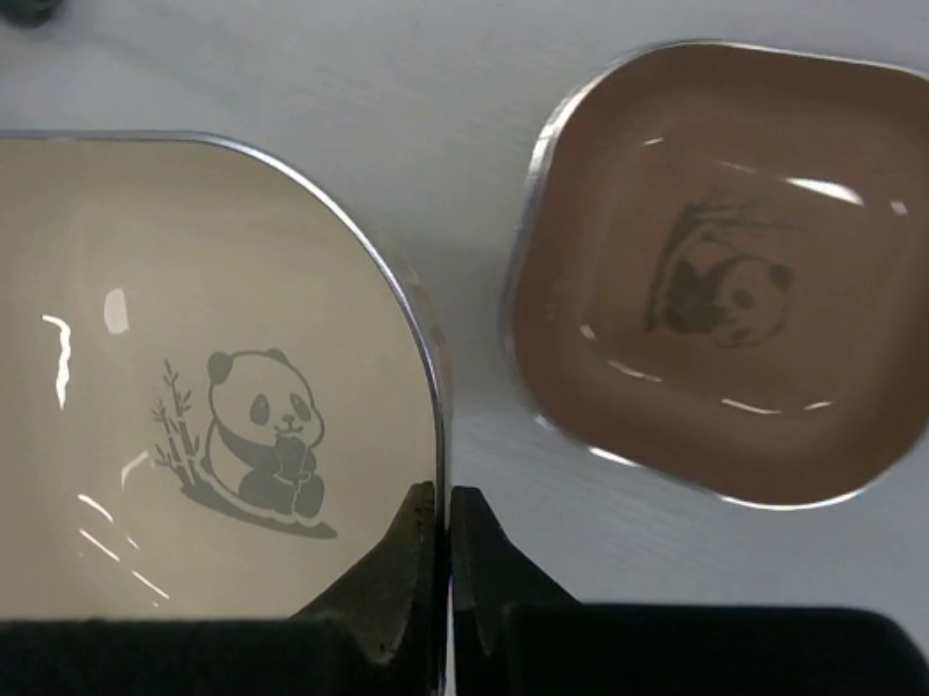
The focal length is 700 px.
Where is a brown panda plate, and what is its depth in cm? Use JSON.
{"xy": [763, 234], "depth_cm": 25.7}
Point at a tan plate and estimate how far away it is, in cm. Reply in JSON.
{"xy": [170, 366], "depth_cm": 17.9}
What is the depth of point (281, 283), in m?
0.163
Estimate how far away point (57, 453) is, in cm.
18.6
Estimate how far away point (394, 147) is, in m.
0.290
